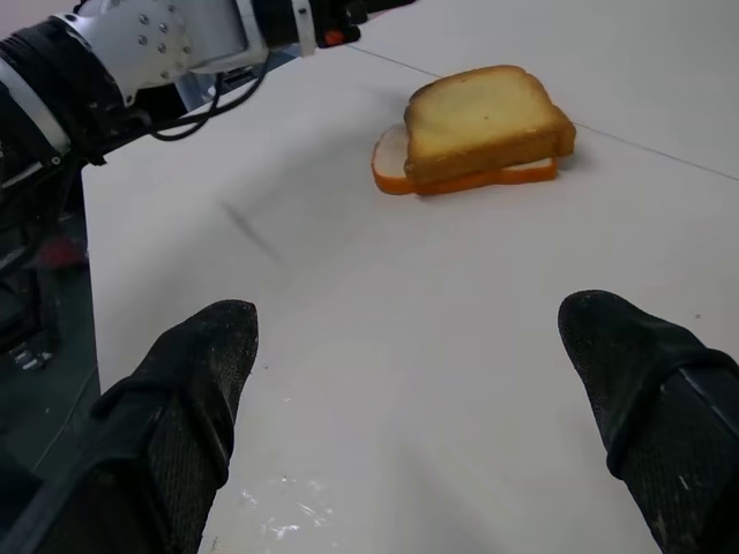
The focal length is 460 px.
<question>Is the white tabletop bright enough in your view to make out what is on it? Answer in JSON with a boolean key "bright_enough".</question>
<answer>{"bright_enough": true}</answer>
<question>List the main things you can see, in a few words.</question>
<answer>Two bread slices, white table, black gripper fingers, robot arm, cables</answer>
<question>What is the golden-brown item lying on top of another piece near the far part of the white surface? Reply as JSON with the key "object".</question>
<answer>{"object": "slice of toasted bread, possibly a toy"}</answer>
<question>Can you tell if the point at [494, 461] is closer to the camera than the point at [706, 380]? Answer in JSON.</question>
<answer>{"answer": false}</answer>
